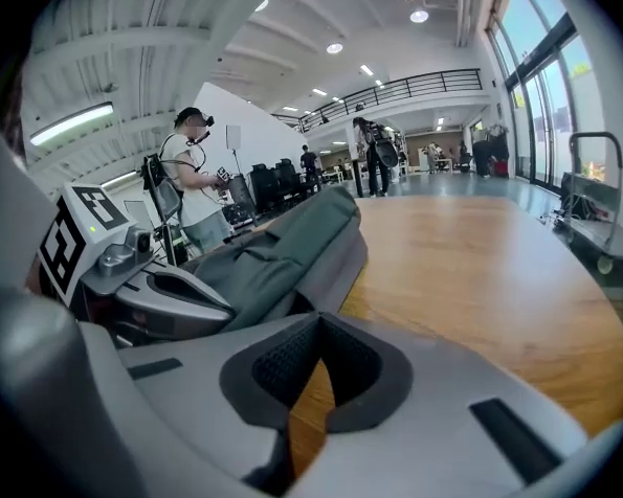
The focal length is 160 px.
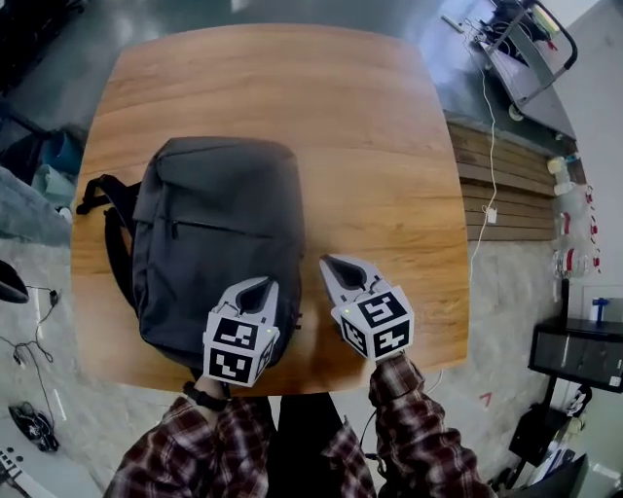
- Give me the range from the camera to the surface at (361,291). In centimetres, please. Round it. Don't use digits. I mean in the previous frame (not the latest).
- Twenty-three centimetres
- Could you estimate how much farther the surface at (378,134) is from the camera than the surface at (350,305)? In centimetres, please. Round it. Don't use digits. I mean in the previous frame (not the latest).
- One hundred seventy-six centimetres
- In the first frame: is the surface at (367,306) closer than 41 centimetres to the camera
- Yes
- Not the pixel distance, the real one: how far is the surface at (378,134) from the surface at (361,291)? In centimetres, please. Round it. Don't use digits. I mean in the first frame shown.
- Two hundred seventy-two centimetres
